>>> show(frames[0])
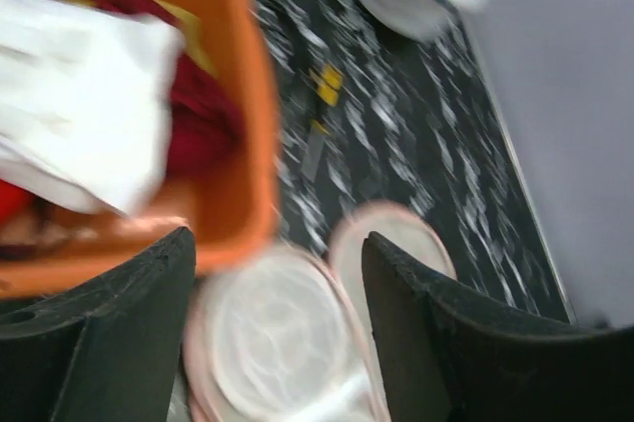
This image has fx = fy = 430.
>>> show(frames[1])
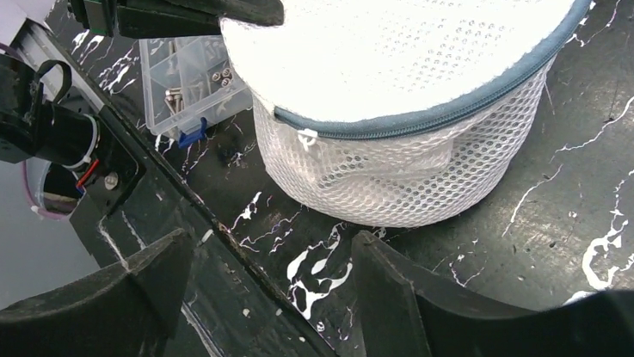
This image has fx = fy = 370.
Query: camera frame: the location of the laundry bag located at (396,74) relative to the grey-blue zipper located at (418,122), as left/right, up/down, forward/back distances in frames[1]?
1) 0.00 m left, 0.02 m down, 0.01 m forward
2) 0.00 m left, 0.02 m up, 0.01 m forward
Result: 2
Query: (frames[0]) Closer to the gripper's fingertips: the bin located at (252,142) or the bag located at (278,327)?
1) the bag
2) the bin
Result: 2
